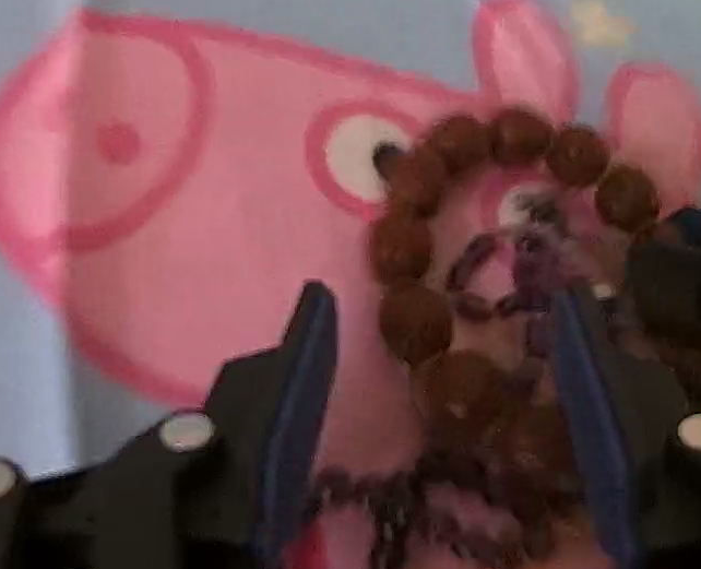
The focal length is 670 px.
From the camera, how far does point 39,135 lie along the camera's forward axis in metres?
0.145

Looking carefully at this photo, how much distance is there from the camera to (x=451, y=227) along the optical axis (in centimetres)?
16.0

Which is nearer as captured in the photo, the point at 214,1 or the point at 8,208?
the point at 8,208

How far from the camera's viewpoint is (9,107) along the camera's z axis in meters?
0.145

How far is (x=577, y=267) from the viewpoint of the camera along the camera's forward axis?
0.159 meters

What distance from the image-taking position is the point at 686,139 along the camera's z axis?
19.2cm

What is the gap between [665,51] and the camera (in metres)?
0.208

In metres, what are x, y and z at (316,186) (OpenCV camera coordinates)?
(-0.008, -0.023, 0.158)

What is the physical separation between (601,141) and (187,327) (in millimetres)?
114

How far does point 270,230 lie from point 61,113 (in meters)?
0.059

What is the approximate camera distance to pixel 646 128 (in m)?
0.190

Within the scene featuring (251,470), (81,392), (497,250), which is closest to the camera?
(251,470)

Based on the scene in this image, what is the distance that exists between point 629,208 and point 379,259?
2.69 inches

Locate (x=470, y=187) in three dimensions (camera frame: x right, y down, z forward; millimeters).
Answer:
(30, -24, 166)

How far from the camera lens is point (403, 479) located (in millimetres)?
132

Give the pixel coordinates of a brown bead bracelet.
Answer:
(521,135)

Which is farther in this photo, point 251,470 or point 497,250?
point 497,250

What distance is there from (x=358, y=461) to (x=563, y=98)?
12.1cm

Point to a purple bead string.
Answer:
[346,549]
